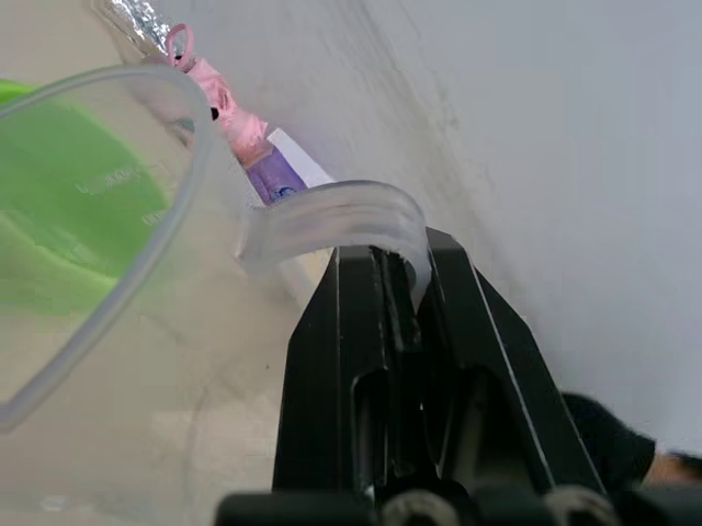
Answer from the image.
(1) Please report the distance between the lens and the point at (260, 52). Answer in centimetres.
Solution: 65.6 centimetres.
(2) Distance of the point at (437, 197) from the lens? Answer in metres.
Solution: 0.791 metres.
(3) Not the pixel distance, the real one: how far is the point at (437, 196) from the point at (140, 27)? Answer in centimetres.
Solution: 52.4 centimetres.
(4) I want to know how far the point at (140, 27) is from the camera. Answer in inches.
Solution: 20.8 inches.
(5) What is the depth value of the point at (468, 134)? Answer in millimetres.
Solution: 699 millimetres.
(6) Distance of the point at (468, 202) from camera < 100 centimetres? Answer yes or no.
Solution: Yes.
